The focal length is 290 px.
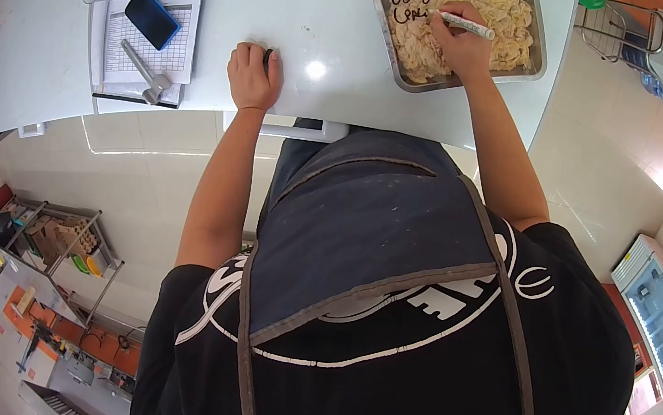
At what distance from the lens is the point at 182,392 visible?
0.481ft

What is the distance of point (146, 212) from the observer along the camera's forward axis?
6.379ft

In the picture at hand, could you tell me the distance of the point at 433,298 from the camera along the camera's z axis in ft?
0.56

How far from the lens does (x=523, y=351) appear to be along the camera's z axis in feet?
0.41

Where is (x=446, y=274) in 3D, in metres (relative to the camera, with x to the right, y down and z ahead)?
(0.065, 0.038, 0.149)

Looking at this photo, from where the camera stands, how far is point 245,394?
0.482 feet

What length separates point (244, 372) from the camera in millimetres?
156

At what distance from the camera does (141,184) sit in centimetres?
177.6

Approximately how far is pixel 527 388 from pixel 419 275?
0.10 meters

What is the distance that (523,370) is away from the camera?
0.12 metres

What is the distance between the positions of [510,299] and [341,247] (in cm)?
11.9

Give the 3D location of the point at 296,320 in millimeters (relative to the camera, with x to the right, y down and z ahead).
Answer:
(-22, 67, 160)

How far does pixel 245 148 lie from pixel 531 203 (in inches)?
18.56

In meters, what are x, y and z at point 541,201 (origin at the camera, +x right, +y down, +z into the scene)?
(0.327, -0.015, 0.357)

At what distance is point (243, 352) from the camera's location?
0.16 m
